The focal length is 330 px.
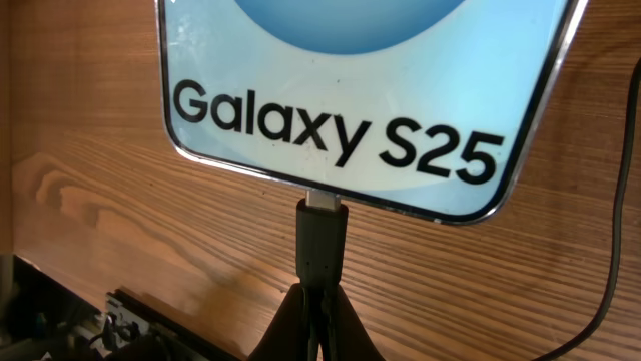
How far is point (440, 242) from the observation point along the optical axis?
27.4 cm

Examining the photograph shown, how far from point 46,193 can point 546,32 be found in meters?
0.793

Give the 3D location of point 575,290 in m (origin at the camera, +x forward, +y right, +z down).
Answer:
(0.231, 0.186, 0.079)

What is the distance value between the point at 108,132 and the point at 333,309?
21.53 inches

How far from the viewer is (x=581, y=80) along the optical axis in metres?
0.223

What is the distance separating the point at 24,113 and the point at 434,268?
0.799m

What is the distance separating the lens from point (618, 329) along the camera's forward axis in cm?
22.1

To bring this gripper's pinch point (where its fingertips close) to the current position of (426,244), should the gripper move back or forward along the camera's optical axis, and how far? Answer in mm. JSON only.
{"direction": "forward", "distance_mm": 185}

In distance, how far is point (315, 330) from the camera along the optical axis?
0.085 m

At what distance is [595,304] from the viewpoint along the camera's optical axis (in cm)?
22.6

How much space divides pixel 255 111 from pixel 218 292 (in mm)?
391

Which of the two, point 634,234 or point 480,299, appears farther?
point 480,299

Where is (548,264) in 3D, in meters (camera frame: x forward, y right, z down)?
(0.238, 0.171, 0.062)

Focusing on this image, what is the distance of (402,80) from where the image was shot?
0.178 feet

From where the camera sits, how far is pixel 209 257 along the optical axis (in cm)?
40.9

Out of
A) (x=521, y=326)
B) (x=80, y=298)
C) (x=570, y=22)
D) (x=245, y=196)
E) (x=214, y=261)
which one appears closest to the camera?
(x=570, y=22)

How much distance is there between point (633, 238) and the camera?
0.703ft

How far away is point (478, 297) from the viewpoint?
0.860 ft

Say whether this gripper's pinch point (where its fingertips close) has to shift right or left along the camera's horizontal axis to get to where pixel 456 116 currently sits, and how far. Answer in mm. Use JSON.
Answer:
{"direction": "right", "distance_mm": 23}

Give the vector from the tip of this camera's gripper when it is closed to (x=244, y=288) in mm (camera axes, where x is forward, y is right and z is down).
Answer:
(289, -85, 94)

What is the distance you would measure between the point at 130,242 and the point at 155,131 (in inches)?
7.00

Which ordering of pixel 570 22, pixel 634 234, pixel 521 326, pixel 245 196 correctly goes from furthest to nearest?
pixel 245 196, pixel 521 326, pixel 634 234, pixel 570 22

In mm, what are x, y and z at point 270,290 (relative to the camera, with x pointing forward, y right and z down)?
(365, -52, 124)

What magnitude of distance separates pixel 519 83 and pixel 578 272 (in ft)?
0.823

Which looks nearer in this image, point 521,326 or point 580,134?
point 580,134

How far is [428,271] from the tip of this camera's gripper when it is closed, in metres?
0.214

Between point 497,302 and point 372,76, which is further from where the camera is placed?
point 497,302
